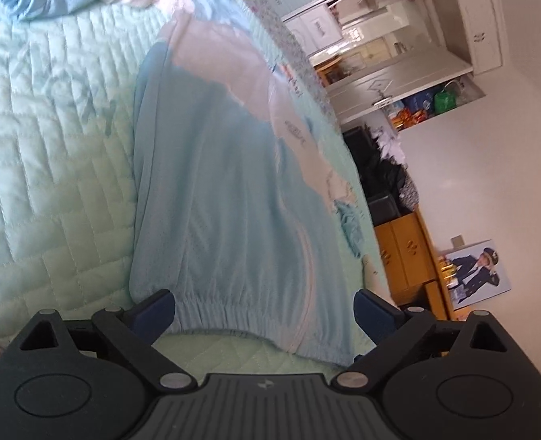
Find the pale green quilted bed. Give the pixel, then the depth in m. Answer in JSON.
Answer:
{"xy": [40, 169], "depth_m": 0.120}

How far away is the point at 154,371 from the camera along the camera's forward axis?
2.45 inches

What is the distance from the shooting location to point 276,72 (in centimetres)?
68.8

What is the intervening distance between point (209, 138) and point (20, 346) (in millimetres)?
241

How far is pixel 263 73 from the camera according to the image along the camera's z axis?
50.9 centimetres

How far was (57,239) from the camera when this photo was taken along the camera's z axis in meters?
0.12

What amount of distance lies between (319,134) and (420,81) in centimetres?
240.2

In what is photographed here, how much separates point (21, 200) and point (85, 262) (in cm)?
4.6

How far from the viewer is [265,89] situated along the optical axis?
1.600 feet

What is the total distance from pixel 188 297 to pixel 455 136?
280.1cm

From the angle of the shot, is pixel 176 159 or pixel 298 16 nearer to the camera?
pixel 176 159

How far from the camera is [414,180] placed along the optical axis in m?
2.31

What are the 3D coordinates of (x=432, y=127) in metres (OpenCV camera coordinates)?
(1.527, -0.871, 2.456)

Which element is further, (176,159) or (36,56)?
(176,159)

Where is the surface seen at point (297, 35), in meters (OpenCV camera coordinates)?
(0.236, -1.578, 2.246)

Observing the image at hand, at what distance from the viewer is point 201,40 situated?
34.2 cm

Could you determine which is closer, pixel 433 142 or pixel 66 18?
pixel 66 18

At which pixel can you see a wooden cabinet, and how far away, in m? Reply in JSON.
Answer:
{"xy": [406, 254], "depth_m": 1.505}

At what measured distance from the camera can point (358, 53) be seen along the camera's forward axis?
450.7 cm
